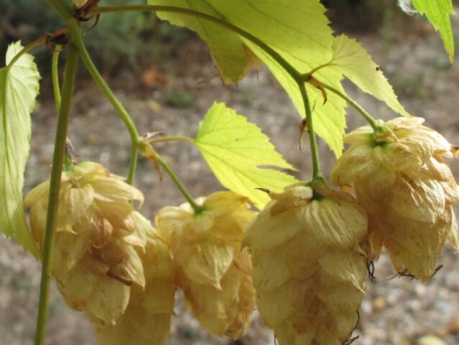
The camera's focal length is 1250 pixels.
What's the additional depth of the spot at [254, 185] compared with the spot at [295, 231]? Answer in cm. 4.9 centimeters
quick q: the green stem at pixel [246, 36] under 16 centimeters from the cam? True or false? false
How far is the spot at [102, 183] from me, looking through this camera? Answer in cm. 30.0 centimeters
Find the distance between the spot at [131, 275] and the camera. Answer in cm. 28.7 centimeters
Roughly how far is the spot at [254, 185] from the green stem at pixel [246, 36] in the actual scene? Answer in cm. 5.5 centimeters
